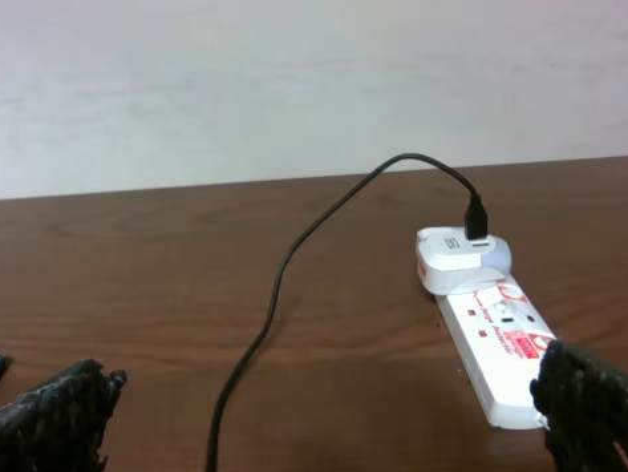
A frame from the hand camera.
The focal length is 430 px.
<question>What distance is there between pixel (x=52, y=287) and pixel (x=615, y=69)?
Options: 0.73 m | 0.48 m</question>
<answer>0.73 m</answer>
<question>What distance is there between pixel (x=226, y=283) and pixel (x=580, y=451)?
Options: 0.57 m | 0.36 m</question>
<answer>0.36 m</answer>
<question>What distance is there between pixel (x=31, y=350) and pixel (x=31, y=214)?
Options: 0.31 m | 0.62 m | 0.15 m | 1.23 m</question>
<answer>0.31 m</answer>
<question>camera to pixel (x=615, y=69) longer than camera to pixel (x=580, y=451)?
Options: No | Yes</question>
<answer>Yes</answer>
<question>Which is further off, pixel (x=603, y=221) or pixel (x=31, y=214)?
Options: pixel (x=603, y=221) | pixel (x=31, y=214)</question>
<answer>pixel (x=31, y=214)</answer>
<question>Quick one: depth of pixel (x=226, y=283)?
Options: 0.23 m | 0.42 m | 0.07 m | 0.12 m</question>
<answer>0.42 m</answer>
